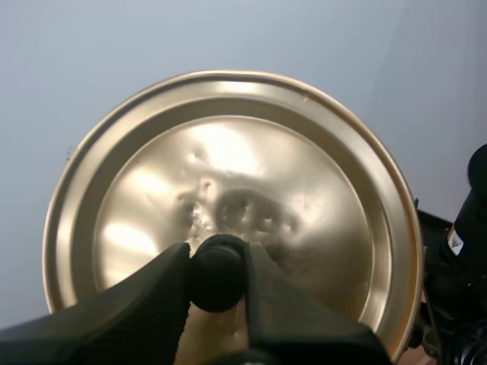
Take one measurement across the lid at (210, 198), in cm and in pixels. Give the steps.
True size ≈ 16.6 cm
Opposite edges: (60, 177), (419, 229)
Size in the image = √((419 - 60)² + (229 - 177)²) = 363 px
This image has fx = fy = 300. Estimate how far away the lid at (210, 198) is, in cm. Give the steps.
Distance from the camera = focal length · true size / size in the image = 300 · 16.6 / 363 = 13.7 cm
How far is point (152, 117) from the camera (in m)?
0.139
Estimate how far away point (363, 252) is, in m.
0.138
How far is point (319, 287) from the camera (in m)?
0.139
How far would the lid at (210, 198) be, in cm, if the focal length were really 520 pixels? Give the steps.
Distance from the camera = focal length · true size / size in the image = 520 · 16.6 / 363 = 23.8 cm
